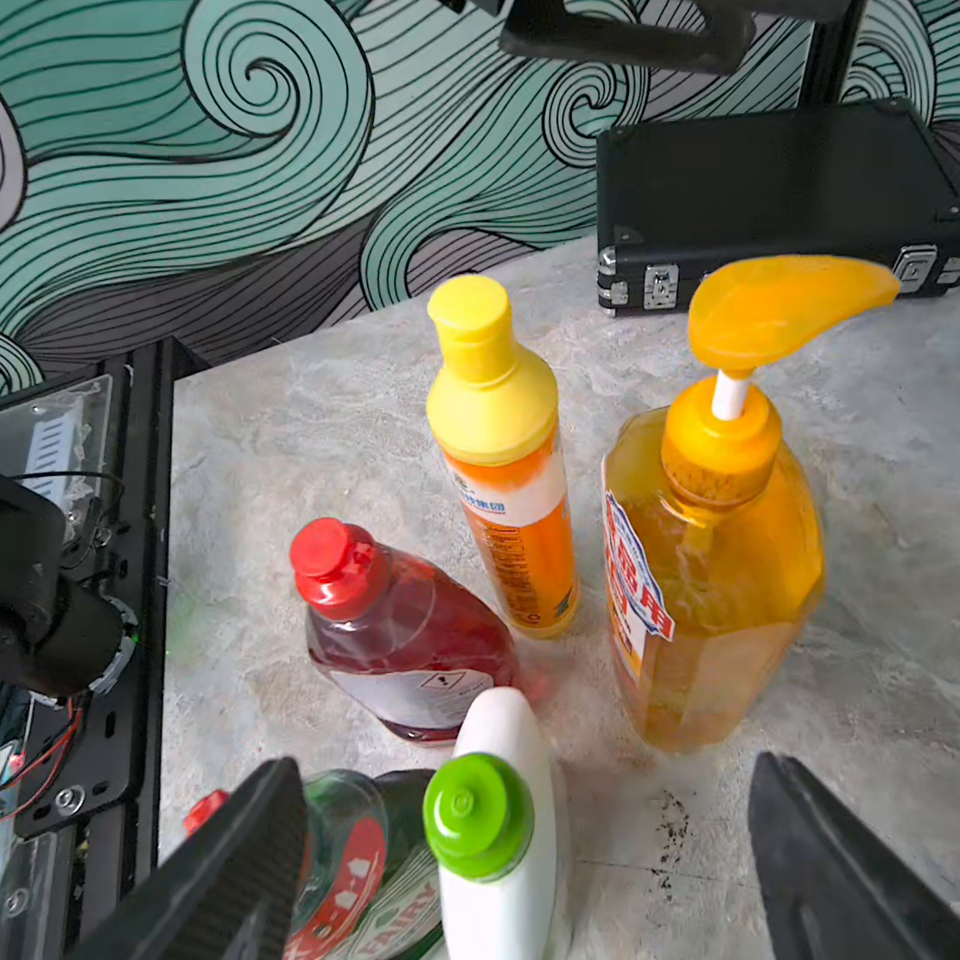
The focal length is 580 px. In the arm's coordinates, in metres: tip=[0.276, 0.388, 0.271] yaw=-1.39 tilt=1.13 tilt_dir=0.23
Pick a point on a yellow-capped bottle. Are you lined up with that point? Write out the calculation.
Yellow-capped bottle: at (491, 406)
Where the gripper would land if lowered straight down: (553, 867)
Gap right in the image: about -0.015 m
Gap up in the image: about 0.129 m
Image right, in the arm's axes = (cos(yaw), sin(yaw)) = (cos(-1.39), sin(-1.39)) = (0.180, -0.984)
Image up, in the arm's axes = (-sin(yaw), cos(yaw)) = (0.984, 0.180)
Move = gap right * image right + gap up * image up = -0.015 * (0.180, -0.984) + 0.129 * (0.984, 0.180) = (0.124, 0.038) m
Target = tip + move = (0.276, 0.388) + (0.124, 0.038) = (0.400, 0.426) m
Distance to move = sqrt(0.124^2 + 0.038^2) = 0.130 m
Lined up (within 0.02 m)? 0.130 >= 0.02, so no
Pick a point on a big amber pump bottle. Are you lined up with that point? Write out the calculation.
Big amber pump bottle: at (709, 511)
Where the gripper would land if lowered straight down: (553, 867)
Gap right in the image: about 0.056 m
Gap up in the image: about 0.083 m
Image right, in the arm's axes = (cos(yaw), sin(yaw)) = (cos(-1.39), sin(-1.39)) = (0.180, -0.984)
Image up, in the arm's axes = (-sin(yaw), cos(yaw)) = (0.984, 0.180)
Move = gap right * image right + gap up * image up = 0.056 * (0.180, -0.984) + 0.083 * (0.984, 0.180) = (0.092, -0.040) m
Target = tip + move = (0.276, 0.388) + (0.092, -0.040) = (0.368, 0.348) m
Distance to move = sqrt(0.092^2 + (-0.040)^2) = 0.100 m
Lined up (within 0.02 m)? 0.100 >= 0.02, so no
